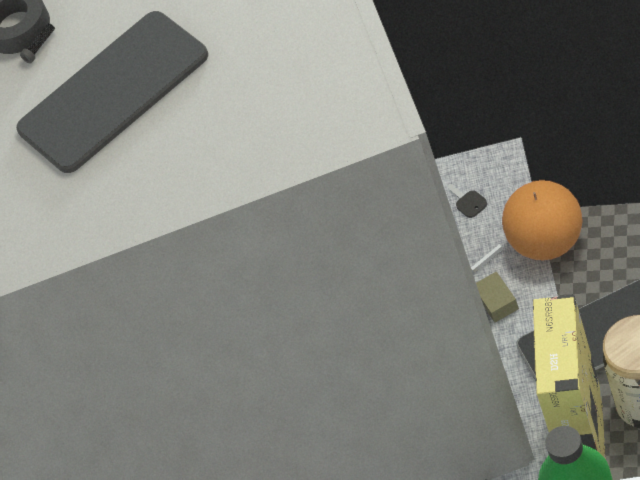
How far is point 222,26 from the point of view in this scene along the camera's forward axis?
6.651ft

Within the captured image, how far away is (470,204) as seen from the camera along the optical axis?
98.45 inches

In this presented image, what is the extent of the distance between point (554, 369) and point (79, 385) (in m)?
0.423

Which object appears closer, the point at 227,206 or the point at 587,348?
the point at 227,206

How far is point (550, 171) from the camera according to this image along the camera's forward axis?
9.566 feet

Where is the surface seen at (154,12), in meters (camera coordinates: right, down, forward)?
(-0.136, -0.187, 2.043)

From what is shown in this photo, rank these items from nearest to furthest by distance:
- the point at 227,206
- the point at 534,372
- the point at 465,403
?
the point at 227,206 < the point at 465,403 < the point at 534,372

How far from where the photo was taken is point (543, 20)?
105.89 inches

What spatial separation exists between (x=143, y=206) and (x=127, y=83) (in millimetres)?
121

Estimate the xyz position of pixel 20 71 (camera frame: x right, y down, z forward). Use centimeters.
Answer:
(-24.7, -13.9, 205.2)

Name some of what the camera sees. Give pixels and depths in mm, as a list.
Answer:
- box (566, 371): 2165 mm
- bolt (37, 44): 2053 mm

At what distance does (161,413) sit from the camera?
6.879ft

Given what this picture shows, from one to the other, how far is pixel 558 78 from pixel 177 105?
870 mm

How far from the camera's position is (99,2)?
207.5cm

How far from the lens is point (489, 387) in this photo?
2.201 metres

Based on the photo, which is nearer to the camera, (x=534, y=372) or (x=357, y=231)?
(x=357, y=231)

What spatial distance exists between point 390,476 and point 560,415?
0.178 m

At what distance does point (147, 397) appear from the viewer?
81.65 inches
